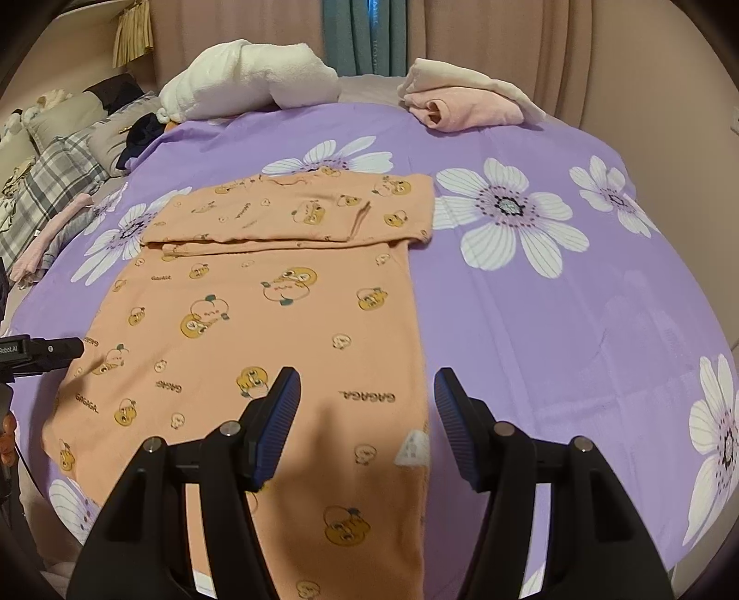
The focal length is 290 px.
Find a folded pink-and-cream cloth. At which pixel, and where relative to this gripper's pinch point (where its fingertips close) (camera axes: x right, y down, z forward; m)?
(467, 101), offset (0.176, -0.403, 0.273)

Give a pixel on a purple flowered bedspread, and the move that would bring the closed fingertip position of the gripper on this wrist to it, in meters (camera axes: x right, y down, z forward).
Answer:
(554,295), offset (0.173, -0.042, 0.098)

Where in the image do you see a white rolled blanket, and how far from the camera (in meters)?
(249, 78), 0.418 meters

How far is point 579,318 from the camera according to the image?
209mm

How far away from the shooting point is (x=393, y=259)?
0.250 metres

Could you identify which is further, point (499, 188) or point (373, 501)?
point (499, 188)

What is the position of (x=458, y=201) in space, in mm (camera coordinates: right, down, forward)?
(113, -128, 333)

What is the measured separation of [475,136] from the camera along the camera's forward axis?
0.435m

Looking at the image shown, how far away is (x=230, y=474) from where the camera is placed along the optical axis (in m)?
0.055

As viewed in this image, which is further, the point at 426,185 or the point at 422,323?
the point at 426,185

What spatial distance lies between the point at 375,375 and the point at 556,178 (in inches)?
19.48

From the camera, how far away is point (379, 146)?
44.1 cm

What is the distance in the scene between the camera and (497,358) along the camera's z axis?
0.619 feet

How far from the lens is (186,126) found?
485 millimetres

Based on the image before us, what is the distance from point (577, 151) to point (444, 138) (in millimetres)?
319

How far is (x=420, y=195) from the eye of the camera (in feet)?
1.047

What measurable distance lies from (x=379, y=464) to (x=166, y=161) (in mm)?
730

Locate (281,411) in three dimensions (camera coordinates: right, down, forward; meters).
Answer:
(-0.031, 0.039, 0.090)

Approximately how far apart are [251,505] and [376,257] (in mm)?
219

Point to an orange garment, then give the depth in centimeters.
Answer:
(259,341), 19.9 centimeters

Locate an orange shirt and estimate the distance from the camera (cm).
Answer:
(295, 213), 30.6 cm

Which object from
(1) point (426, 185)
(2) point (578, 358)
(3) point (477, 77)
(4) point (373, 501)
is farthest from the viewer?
(3) point (477, 77)
